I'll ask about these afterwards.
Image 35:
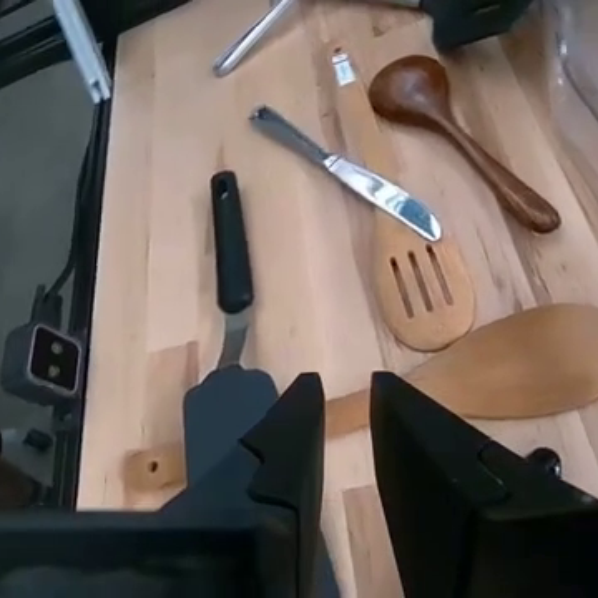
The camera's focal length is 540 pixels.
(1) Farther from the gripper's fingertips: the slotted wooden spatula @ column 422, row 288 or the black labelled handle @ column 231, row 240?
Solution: black labelled handle
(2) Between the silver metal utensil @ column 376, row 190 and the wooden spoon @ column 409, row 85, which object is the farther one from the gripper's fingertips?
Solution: wooden spoon
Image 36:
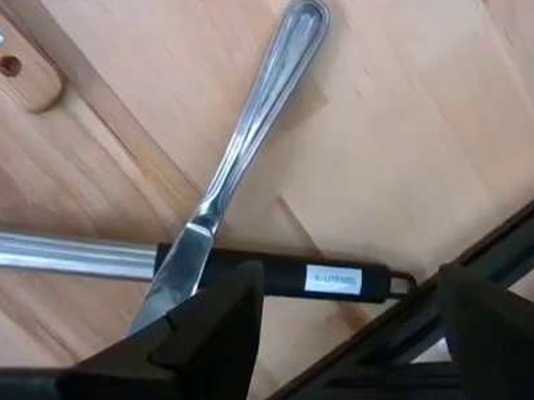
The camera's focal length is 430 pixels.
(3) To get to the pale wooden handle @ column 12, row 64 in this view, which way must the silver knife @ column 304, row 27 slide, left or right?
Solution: left
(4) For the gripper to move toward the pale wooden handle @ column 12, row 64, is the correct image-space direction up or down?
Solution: up
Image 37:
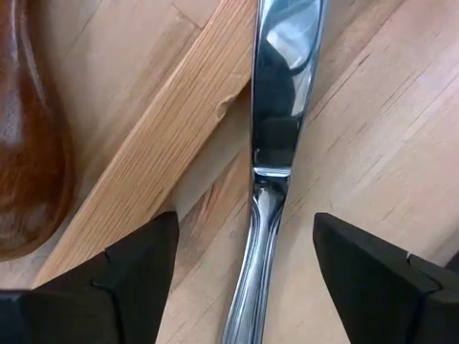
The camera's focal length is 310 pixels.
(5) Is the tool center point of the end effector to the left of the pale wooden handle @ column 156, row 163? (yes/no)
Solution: No.
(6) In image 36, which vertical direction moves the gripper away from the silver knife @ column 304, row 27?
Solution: down
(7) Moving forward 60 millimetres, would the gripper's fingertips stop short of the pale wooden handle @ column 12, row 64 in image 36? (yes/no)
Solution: Yes.
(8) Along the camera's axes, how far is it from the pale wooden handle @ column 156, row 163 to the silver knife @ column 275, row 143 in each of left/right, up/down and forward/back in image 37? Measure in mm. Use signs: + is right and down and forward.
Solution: [33, -5, -3]
